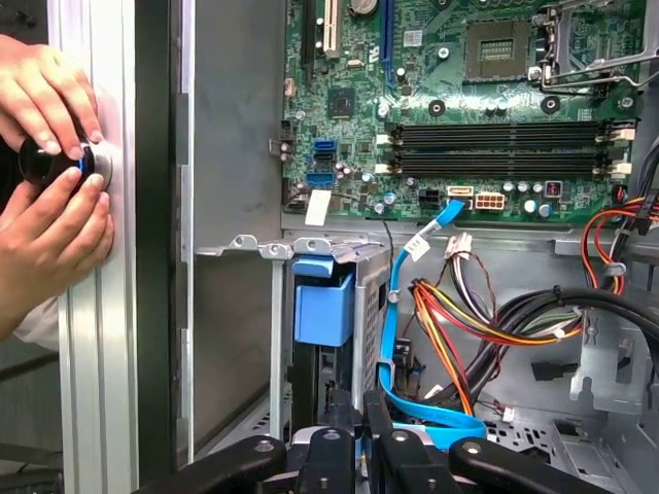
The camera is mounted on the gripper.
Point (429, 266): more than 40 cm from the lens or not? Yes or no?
no

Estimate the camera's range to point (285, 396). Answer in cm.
20.7 cm

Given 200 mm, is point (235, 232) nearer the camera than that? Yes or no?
no

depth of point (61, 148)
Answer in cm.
37.1 cm

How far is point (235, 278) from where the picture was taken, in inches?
10.9 in

